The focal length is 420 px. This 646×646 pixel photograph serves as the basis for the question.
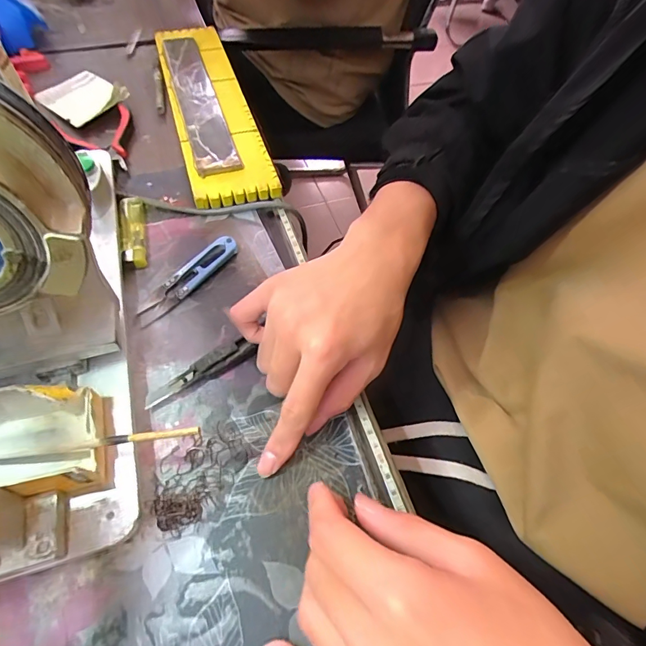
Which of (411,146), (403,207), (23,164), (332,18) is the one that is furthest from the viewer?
(332,18)

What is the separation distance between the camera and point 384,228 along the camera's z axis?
0.286 meters

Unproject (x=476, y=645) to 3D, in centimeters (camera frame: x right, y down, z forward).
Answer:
(5.4, 11.2, 14.7)

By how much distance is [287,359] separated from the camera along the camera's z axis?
0.834ft

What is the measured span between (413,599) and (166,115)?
49.7cm

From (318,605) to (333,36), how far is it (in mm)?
752

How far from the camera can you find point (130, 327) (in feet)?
1.040

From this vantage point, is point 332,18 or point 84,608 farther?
point 332,18

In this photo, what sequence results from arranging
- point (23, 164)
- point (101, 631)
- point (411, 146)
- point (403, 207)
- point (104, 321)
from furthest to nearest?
point (411, 146), point (403, 207), point (104, 321), point (101, 631), point (23, 164)

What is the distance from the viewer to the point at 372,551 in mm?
170

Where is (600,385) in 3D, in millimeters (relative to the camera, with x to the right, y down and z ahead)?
(168, 38, 256)

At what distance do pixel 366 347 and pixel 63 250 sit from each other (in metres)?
0.165

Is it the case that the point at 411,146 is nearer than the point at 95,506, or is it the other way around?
the point at 95,506

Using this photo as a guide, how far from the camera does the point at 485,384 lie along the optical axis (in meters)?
0.383

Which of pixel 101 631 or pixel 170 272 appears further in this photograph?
pixel 170 272

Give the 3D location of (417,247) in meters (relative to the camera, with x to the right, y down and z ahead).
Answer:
(0.065, -0.052, 0.291)

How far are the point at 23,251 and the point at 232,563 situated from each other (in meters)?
0.191

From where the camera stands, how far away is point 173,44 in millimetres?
502

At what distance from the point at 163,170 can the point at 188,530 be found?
0.329 metres

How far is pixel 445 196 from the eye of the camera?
33.3 centimetres

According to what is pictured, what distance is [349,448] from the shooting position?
27.4cm

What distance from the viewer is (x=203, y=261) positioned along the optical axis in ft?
1.164

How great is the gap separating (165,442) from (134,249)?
0.165 metres
